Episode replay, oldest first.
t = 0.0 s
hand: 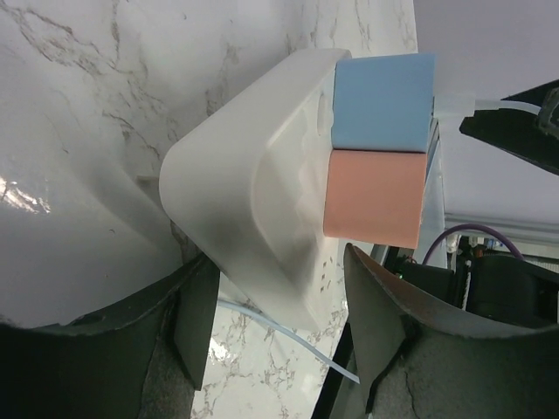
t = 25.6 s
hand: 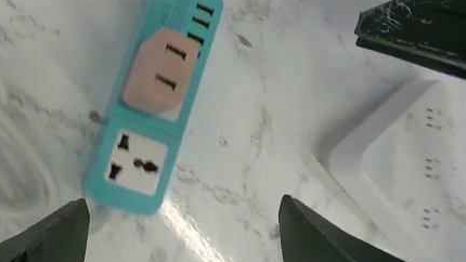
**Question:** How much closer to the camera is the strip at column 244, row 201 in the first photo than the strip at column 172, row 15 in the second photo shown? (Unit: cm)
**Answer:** 18.7

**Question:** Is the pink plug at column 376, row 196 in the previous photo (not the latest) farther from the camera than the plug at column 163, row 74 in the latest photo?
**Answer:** Nope

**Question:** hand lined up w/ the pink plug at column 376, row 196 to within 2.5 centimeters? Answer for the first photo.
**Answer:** Nope

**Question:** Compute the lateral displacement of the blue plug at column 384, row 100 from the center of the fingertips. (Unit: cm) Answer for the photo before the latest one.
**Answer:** right 4.5

